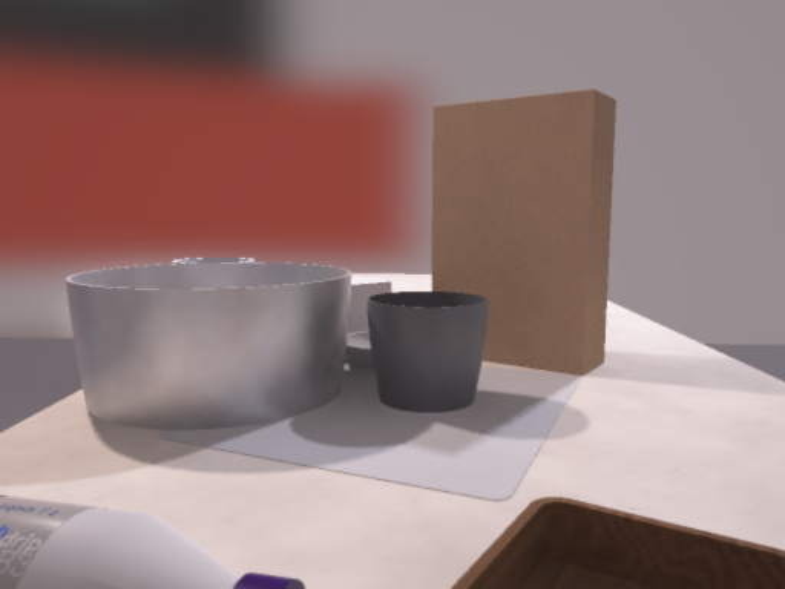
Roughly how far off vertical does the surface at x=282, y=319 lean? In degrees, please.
4 deg
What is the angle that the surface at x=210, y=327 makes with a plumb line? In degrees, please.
4 deg
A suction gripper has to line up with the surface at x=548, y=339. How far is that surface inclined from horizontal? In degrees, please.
90 deg
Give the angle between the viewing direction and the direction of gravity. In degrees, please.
83 deg
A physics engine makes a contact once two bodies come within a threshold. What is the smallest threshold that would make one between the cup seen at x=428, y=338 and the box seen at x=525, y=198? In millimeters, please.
88 millimeters
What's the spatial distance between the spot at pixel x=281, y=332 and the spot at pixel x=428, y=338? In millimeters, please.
94 millimeters
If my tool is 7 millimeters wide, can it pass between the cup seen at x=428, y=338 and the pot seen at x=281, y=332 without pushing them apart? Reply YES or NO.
YES
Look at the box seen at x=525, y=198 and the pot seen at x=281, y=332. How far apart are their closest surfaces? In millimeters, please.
112 millimeters
